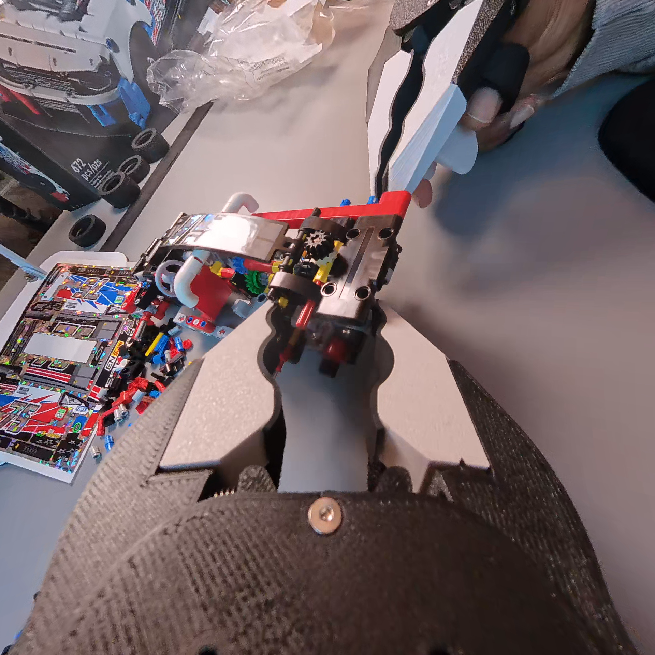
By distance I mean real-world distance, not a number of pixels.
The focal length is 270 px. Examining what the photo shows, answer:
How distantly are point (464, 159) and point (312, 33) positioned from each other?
32.9 centimetres

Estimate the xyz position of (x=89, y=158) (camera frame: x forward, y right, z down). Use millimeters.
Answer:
(364, -315, -224)

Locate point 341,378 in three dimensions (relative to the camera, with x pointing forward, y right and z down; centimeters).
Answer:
(18.4, 0.9, 3.4)

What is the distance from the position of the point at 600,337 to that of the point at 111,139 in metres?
0.56

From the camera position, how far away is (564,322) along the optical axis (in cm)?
15.8

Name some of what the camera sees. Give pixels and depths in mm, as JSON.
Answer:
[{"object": "sticker sheet", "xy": [53, 354], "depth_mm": 269}, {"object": "half-built lego car", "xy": [248, 255], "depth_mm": 134}]

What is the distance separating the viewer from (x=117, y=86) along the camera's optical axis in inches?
14.15

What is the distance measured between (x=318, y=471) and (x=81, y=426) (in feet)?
0.69

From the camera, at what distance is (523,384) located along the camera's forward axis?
0.15 m

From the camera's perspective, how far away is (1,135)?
310 millimetres

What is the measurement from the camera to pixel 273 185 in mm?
288

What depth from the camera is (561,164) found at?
0.652ft

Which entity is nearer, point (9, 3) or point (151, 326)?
point (151, 326)

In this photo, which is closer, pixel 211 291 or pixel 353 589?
pixel 353 589

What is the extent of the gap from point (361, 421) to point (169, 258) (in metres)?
0.16

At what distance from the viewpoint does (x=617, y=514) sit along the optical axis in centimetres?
12.1

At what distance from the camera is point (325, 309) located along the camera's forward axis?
11.7cm

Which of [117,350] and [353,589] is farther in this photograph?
[117,350]
